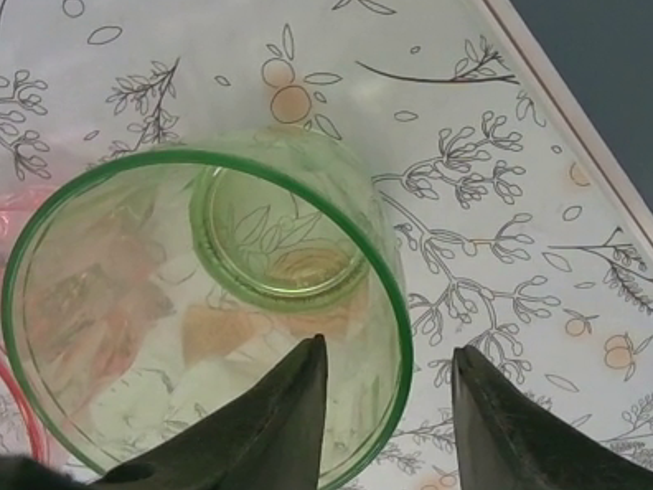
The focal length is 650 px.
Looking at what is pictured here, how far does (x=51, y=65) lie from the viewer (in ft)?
0.69

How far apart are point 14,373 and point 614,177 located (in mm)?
135

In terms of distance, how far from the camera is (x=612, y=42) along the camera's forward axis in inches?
5.15

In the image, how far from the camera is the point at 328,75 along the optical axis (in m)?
0.20

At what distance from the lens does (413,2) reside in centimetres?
18.8

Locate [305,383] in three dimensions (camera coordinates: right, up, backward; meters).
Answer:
(-0.003, -0.025, -0.115)

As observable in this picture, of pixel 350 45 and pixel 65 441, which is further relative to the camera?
pixel 350 45

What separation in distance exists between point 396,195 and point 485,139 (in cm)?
3.3

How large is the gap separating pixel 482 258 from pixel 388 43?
7.4 centimetres

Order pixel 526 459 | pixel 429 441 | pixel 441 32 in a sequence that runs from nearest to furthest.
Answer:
1. pixel 526 459
2. pixel 441 32
3. pixel 429 441

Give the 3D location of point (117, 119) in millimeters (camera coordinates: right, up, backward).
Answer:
(-65, 39, -213)

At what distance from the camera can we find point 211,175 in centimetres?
21.2

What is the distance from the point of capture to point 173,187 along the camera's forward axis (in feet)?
0.69

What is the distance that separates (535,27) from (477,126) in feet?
0.22

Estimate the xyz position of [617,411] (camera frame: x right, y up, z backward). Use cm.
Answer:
(10.7, -6.1, -22.5)

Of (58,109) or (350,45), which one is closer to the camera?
(350,45)

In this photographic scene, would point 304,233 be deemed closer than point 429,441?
Yes

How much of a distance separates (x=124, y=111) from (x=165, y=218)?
3.5 cm

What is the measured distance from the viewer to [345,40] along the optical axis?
0.20m

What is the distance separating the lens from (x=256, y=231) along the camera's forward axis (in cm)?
22.0

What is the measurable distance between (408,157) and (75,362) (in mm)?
112

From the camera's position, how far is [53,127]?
21.7cm

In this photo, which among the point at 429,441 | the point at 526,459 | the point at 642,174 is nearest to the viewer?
the point at 526,459
